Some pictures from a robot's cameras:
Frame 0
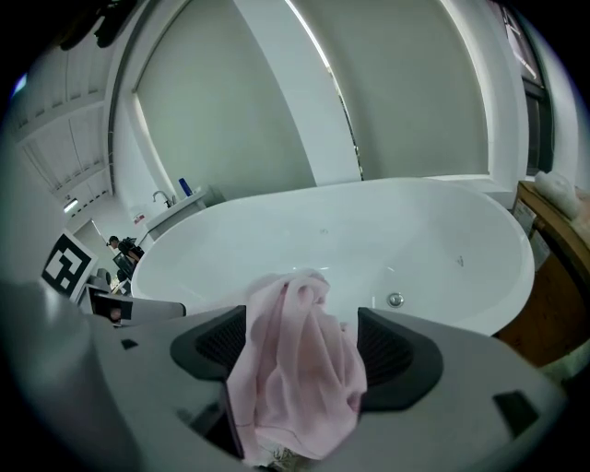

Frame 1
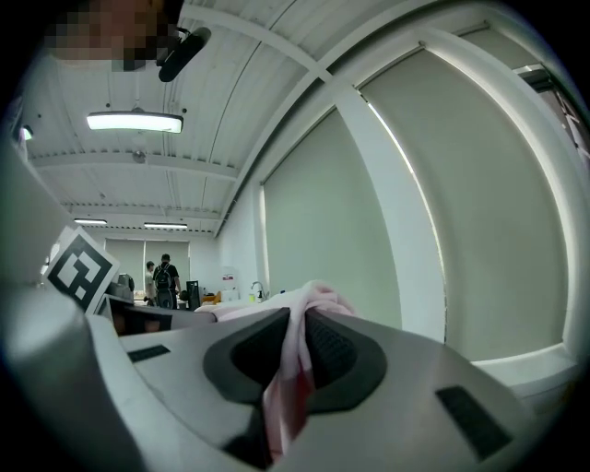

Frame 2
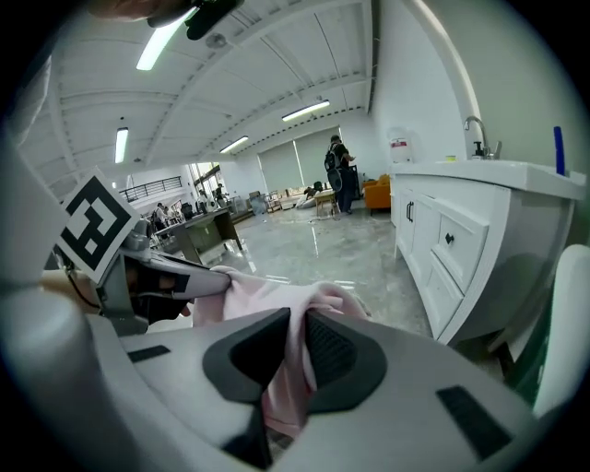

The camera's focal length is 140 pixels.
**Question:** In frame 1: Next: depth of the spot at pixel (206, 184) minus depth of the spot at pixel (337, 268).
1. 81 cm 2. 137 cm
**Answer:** 2

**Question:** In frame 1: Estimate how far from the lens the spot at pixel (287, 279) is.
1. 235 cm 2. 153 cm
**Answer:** 2

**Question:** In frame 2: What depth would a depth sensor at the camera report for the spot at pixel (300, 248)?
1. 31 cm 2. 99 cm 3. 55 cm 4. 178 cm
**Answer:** 4

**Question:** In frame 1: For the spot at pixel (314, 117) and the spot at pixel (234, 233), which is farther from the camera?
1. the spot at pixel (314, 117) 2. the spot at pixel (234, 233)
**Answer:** 2

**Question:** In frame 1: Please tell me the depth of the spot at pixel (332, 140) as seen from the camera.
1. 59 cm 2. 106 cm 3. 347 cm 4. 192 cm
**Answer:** 2

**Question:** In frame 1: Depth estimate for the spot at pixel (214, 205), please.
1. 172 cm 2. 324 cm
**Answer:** 2

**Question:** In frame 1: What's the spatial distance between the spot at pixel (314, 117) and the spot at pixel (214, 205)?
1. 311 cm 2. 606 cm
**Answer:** 1

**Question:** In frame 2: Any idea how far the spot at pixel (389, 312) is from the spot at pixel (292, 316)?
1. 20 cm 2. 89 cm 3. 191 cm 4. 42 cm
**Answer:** 2

